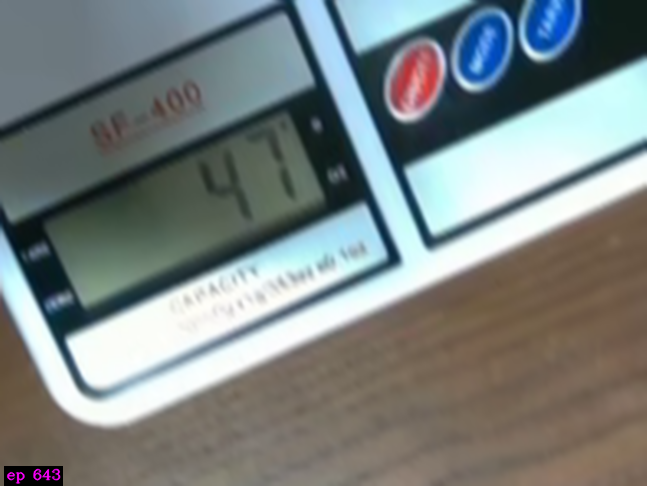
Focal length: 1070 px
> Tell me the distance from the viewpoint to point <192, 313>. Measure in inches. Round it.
8
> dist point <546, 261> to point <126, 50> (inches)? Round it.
4
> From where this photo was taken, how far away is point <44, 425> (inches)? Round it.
8
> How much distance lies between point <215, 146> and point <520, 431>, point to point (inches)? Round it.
4
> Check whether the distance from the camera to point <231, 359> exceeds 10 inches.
no
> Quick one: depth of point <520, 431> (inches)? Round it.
9
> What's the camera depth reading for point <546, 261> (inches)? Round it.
9
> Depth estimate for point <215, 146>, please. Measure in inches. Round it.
8
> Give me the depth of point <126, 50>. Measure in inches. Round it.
8
